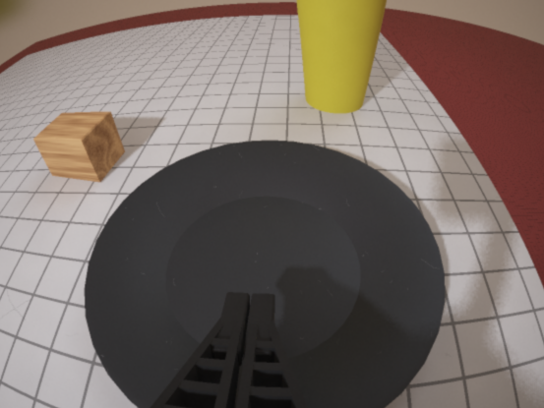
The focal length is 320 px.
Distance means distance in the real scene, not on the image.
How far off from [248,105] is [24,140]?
0.229 metres

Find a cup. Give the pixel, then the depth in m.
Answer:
(338, 30), 0.186 m

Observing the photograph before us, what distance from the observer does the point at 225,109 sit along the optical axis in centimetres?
24.9

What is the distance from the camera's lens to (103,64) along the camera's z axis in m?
0.374

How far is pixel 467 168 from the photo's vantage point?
19.0cm

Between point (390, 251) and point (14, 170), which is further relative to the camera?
point (14, 170)

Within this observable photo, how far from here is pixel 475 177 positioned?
0.183 meters

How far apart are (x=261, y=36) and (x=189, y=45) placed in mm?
101

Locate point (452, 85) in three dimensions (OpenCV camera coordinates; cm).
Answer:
(118.5, -77.8, 174.1)

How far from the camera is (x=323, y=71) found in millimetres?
215

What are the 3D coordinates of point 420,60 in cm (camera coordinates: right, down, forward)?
(112.9, -108.7, 204.4)

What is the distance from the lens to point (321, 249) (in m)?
0.145

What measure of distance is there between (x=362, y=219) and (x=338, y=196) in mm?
19

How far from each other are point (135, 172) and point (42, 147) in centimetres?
7.3

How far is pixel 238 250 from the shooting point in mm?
146

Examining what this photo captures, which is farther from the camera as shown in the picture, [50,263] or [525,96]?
[525,96]

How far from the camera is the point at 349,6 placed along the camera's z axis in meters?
0.171

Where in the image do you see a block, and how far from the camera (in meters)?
(81,145), 0.168 meters

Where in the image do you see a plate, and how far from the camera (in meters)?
(284,244), 0.148 meters

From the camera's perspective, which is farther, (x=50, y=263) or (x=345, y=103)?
(x=345, y=103)
